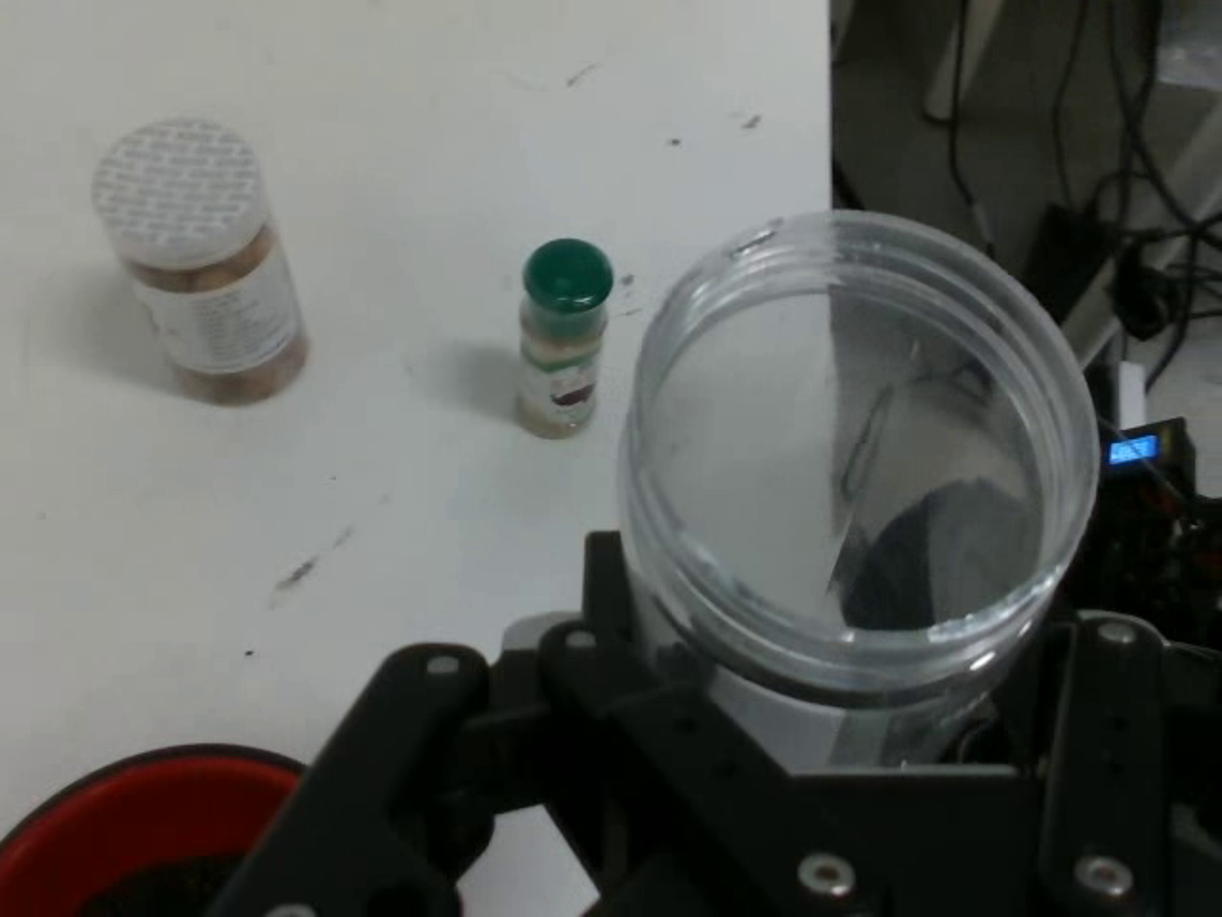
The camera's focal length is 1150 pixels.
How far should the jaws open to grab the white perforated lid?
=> ~61 mm.
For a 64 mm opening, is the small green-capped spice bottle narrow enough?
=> Yes.
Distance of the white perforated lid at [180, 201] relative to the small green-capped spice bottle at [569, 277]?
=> ~152 mm.
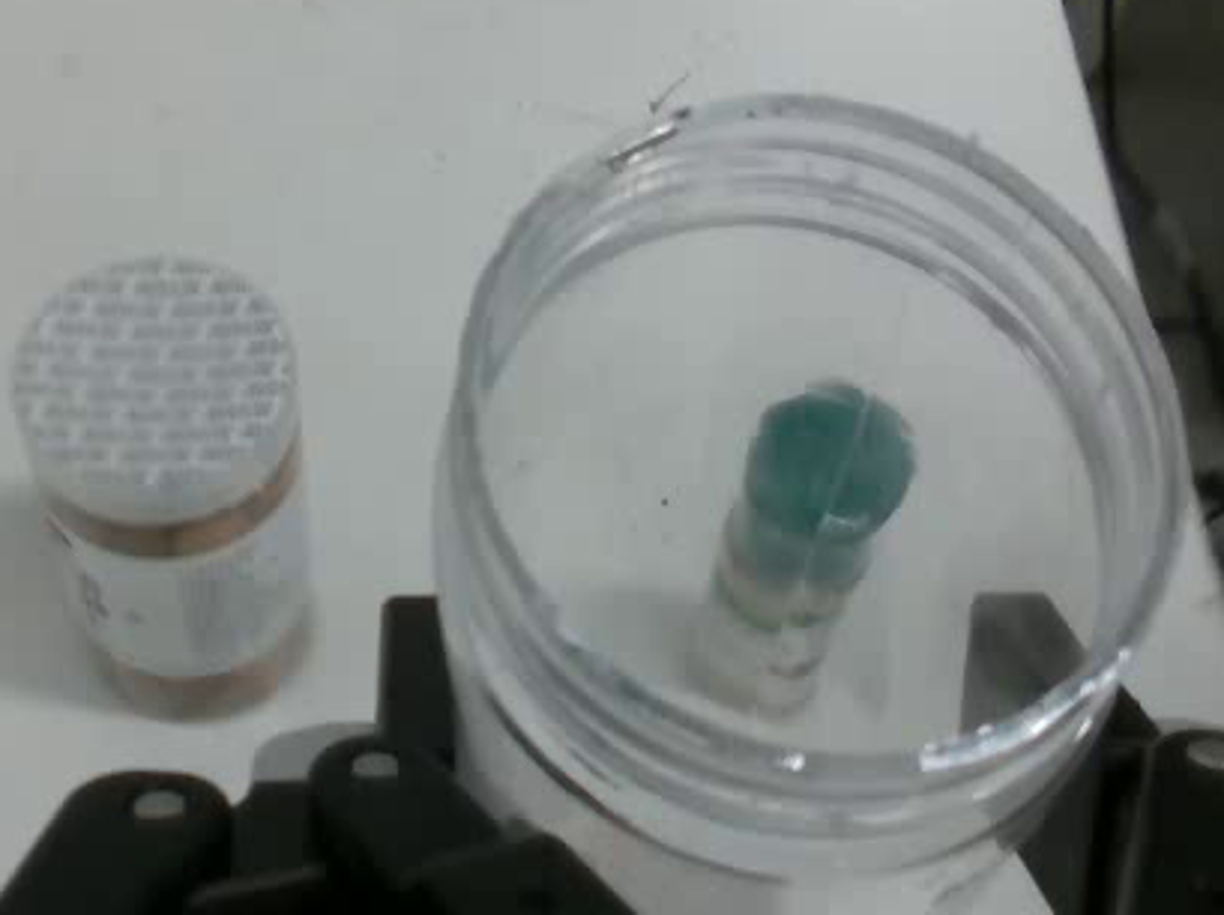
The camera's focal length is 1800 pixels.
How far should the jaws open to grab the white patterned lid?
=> ~61 mm.
